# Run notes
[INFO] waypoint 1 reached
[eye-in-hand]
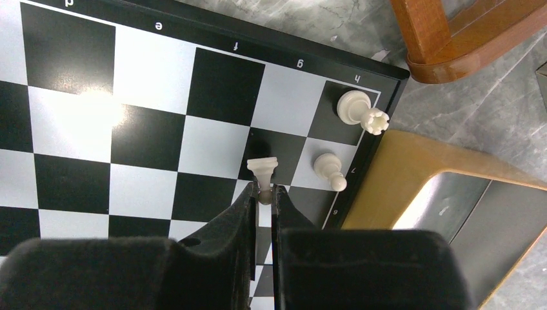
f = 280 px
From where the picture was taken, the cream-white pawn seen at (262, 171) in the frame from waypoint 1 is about 14.1 cm away.
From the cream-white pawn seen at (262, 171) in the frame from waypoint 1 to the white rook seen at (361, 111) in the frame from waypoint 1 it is 5.7 cm.
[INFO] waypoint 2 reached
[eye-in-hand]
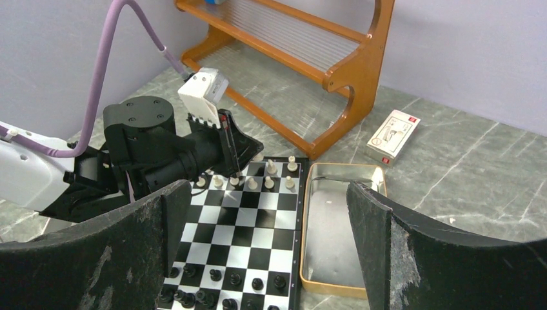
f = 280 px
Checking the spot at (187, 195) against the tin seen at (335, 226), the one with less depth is the spot at (187, 195).
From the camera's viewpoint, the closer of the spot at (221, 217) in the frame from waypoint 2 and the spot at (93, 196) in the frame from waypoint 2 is the spot at (93, 196) in the frame from waypoint 2.
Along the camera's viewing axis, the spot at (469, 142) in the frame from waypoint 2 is 51.7 cm out.
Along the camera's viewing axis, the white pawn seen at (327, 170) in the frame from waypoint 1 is 15.2 cm out.
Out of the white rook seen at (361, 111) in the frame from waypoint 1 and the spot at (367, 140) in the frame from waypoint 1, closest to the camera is the white rook seen at (361, 111) in the frame from waypoint 1.
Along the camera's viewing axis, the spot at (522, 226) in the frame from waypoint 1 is 19.1 cm out.
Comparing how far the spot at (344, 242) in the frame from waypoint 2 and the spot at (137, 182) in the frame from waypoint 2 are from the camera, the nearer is the spot at (137, 182) in the frame from waypoint 2.
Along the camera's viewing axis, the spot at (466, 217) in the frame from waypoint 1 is 23.0 cm out.
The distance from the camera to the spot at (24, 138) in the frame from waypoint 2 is 25.5 cm.
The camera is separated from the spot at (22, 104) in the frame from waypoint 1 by 11.7 cm.
